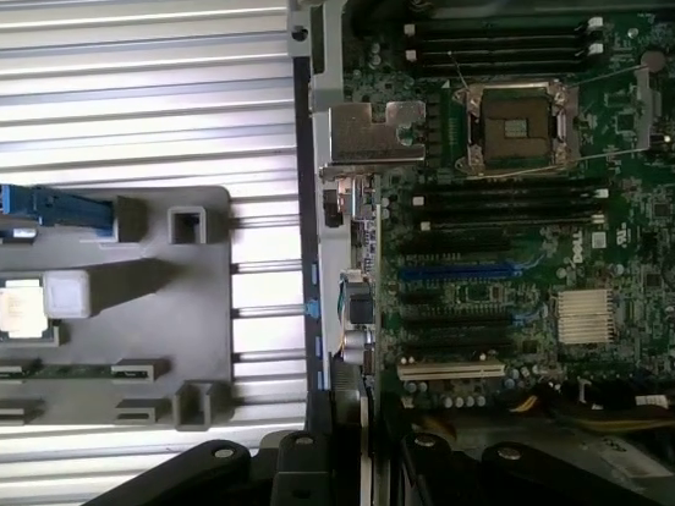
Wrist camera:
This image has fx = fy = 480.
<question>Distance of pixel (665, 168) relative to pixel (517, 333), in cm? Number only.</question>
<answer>18.2</answer>
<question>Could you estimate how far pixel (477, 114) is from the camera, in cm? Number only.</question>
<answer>39.7</answer>
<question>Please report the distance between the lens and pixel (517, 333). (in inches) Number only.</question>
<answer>16.0</answer>
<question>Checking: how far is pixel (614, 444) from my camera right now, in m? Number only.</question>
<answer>0.339</answer>
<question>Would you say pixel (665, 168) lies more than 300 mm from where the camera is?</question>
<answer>yes</answer>
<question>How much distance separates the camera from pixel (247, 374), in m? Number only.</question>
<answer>0.420</answer>
